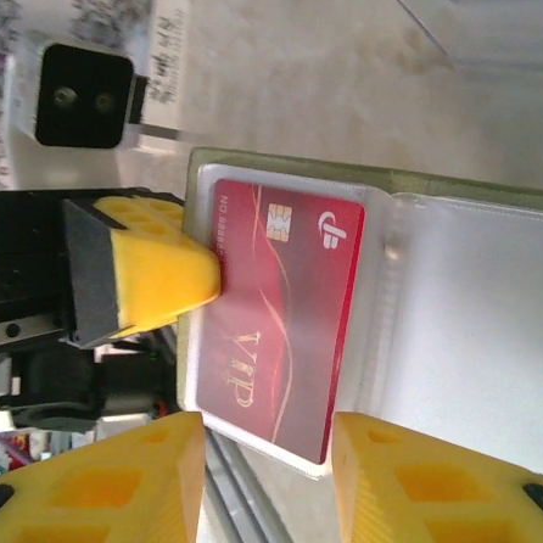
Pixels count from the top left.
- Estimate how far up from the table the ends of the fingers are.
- 10.8 centimetres
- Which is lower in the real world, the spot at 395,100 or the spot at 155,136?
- The spot at 395,100
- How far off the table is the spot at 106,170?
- 11.8 centimetres
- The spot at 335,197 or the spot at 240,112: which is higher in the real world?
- The spot at 335,197
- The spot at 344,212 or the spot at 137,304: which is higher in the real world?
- The spot at 137,304
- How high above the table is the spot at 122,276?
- 12.1 centimetres
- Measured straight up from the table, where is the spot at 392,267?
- 5.5 centimetres
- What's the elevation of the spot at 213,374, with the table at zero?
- 8.8 centimetres
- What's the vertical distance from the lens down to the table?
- 15.5 centimetres
